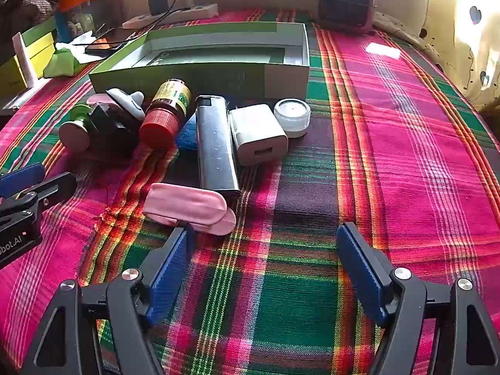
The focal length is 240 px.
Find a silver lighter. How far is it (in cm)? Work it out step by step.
Position in the image: (215, 145)
Edge pixels: (197, 148), (231, 143)
Size in pixels = √((231 − 197)² + (148 − 143)²) = 34 px
Real size ≈ 2.1 cm
Depth = focal length × real size ÷ size in pixels = 240 × 2.1 ÷ 34 = 14.8 cm
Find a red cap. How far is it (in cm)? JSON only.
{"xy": [159, 129], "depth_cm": 15.2}
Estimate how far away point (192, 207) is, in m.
0.112
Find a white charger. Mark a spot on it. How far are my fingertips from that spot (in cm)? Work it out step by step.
Where the fingertips would meet: pixel (265, 230), depth ≈ 12.9 cm
White charger: pixel (257, 133), depth ≈ 14.8 cm
Forward = object depth − fingertip depth = 14.8 − 12.9 = 1.9 cm
Right of the fingertips ≈ -0.5 cm
Down from the fingertips ≈ -5.7 cm
Distance = √(forward² + right² + down²) = √(1.9² + (-0.5)² + (-5.7)²) = 6.0 cm
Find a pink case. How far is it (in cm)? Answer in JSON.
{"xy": [192, 207], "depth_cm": 11.2}
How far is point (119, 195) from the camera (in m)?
0.140
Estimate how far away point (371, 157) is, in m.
0.162
